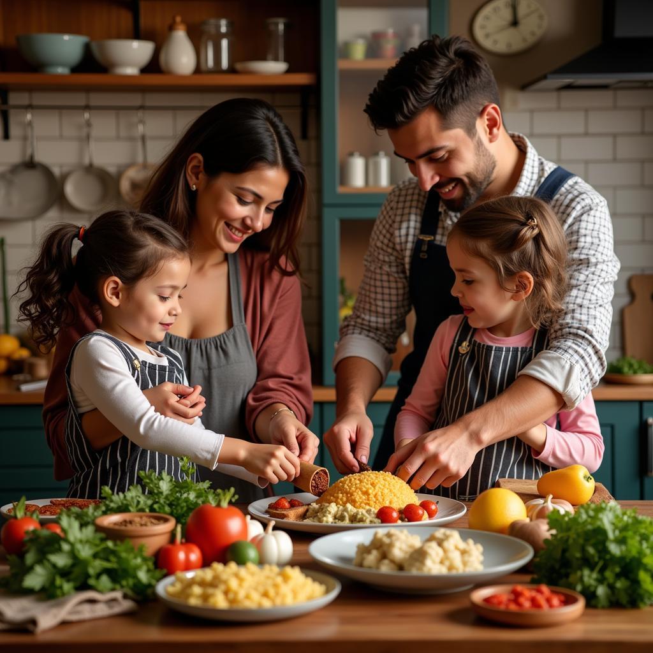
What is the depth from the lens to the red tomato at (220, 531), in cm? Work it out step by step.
Edges: (185, 534), (247, 534)
Physical span across the line of sight ≈ 9.2 cm
Span in the image = 247 - 185 = 62 px
Focal length ≈ 870 px
Depth = focal length * physical span / span in the image = 870 * 9.2 / 62 = 129.1 cm
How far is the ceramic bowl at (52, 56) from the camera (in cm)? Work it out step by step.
Edges: (17, 41), (89, 41)
Physical span across the line of sight ≈ 31.0 cm
Span in the image = 89 - 17 = 72 px
Depth = focal length * physical span / span in the image = 870 * 31.0 / 72 = 374.6 cm
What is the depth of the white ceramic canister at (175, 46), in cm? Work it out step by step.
Edges: (178, 16), (178, 75)
Physical span across the line of sight ≈ 26.3 cm
Span in the image = 75 - 16 = 59 px
Depth = focal length * physical span / span in the image = 870 * 26.3 / 59 = 387.8 cm
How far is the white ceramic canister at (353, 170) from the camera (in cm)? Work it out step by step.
Edges: (355, 152), (354, 188)
Physical span across the line of sight ≈ 15.6 cm
Span in the image = sqrt((355 - 354)^2 + (188 - 152)^2) = 36 px
Depth = focal length * physical span / span in the image = 870 * 15.6 / 36 = 377.0 cm
